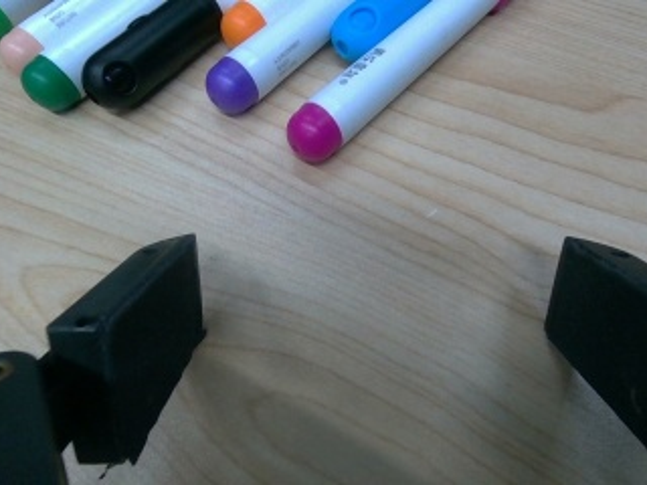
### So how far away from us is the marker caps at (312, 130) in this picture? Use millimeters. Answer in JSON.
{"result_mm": 114}

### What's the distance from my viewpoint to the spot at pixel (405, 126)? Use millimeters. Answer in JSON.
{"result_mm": 129}

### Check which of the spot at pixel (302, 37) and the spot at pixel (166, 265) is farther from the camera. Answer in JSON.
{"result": "spot at pixel (302, 37)"}

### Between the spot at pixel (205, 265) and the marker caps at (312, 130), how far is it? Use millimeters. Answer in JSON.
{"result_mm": 44}

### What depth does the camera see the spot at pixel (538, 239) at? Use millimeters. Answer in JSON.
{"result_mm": 111}

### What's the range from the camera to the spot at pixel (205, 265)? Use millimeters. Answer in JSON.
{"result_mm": 111}

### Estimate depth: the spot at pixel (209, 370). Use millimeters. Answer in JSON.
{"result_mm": 99}

